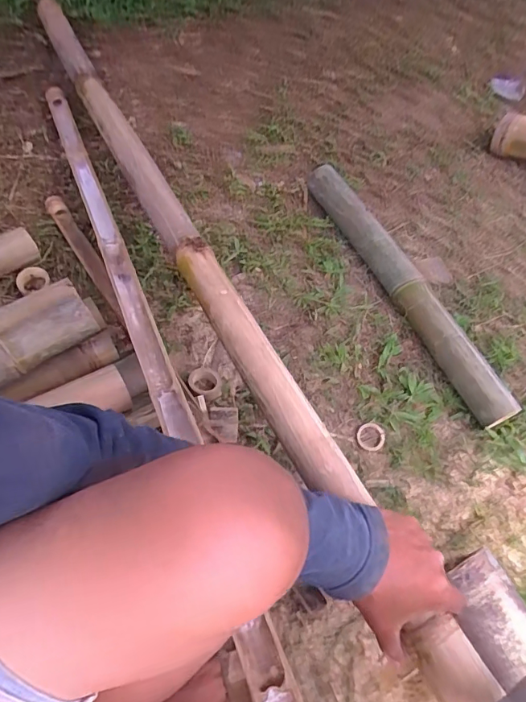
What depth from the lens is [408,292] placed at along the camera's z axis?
0.857 meters

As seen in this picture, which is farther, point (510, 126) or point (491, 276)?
point (510, 126)

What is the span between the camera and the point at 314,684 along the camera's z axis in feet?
1.872

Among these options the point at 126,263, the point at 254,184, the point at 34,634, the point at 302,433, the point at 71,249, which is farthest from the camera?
the point at 254,184

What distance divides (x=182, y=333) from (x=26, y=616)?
2.005 feet

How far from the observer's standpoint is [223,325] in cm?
65.6

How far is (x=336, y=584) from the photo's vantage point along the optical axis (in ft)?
1.440

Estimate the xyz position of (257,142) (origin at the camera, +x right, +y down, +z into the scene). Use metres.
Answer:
(-0.012, -0.465, 1.067)

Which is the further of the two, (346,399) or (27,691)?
(346,399)

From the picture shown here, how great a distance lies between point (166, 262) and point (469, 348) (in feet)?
1.828

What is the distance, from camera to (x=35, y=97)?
107.0 centimetres

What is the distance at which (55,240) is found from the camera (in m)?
0.884

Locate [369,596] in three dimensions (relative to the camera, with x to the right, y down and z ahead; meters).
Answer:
(0.098, 0.225, 0.438)

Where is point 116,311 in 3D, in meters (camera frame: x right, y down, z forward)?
(-0.257, -0.070, 0.838)

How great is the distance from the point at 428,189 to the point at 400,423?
0.581 m

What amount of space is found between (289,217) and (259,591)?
81.9cm

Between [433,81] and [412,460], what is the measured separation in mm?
1118

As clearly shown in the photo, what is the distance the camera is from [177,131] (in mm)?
1053

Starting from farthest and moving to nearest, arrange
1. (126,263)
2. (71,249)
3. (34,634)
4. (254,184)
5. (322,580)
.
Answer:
1. (254,184)
2. (71,249)
3. (126,263)
4. (322,580)
5. (34,634)

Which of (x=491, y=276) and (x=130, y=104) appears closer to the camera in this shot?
(x=491, y=276)

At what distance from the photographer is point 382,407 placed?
782 millimetres

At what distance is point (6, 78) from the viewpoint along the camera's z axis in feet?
3.571

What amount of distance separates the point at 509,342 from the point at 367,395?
0.298 m
